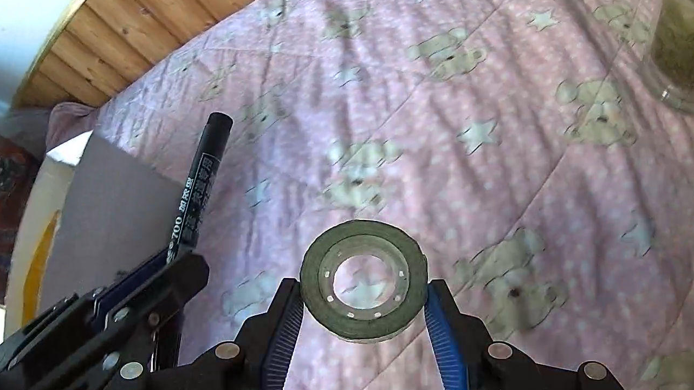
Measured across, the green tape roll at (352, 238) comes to 47mm.
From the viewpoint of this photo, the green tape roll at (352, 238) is 128mm away.
